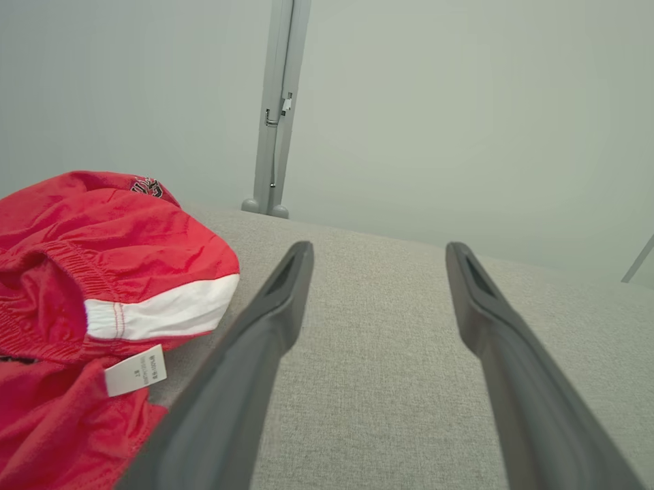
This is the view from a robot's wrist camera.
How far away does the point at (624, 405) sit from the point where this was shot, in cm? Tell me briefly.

The point at (624, 405) has a depth from the camera of 26.9 centimeters.

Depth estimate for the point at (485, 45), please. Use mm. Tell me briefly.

Seen from the camera, the point at (485, 45) lies at a depth of 571 millimeters.

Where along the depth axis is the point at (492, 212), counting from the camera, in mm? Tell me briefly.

In camera coordinates, the point at (492, 212) has a depth of 731 millimeters.

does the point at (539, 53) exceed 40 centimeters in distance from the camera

yes

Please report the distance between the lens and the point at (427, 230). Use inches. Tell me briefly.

Relative to the camera, the point at (427, 230) sits at a depth of 30.3 inches.

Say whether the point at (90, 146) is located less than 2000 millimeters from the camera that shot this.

yes

